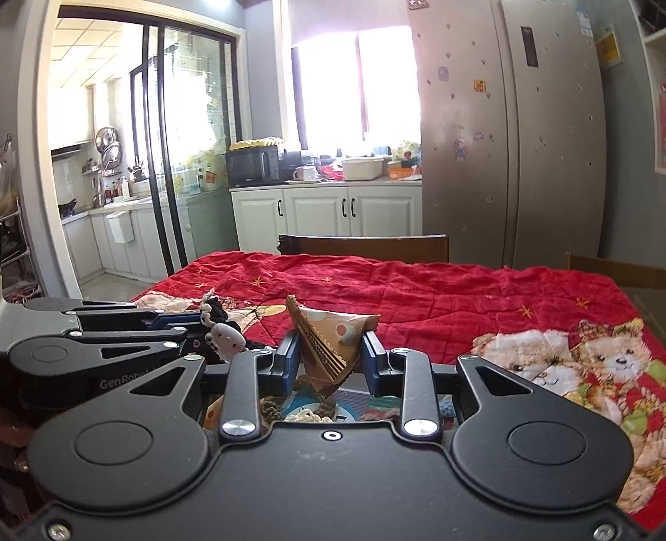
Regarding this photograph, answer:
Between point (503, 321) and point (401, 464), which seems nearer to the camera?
point (401, 464)

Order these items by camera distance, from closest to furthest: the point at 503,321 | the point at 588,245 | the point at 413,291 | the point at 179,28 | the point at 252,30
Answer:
the point at 503,321 < the point at 413,291 < the point at 588,245 < the point at 179,28 < the point at 252,30

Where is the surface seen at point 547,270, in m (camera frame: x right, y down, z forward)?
(0.421, 0.015, 0.499)

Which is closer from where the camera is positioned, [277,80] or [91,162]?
[277,80]

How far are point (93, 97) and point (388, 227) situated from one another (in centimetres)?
395.1

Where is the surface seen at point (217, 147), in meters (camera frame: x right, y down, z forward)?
(-0.875, -0.880, 2.150)

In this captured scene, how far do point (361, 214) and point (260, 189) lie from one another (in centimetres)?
71.5

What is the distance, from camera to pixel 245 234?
222.4 centimetres

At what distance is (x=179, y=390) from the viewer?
6.6cm

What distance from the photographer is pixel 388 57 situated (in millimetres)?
1826

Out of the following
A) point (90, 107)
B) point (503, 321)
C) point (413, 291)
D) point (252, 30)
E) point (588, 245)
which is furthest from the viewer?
point (90, 107)

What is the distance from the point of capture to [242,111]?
7.341 ft

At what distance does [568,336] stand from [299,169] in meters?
1.92

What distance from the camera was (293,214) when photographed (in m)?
2.00

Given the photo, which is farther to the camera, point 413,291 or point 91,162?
point 91,162

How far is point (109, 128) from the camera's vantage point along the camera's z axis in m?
2.84

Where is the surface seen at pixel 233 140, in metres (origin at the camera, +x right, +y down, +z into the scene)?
(-0.787, -0.981, 2.284)

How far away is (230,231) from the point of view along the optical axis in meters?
2.35

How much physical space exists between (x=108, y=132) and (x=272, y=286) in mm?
3868

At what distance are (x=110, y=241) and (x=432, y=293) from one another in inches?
132.82

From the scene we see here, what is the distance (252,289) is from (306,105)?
2100mm

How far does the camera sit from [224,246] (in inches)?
91.13

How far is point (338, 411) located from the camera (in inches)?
10.64
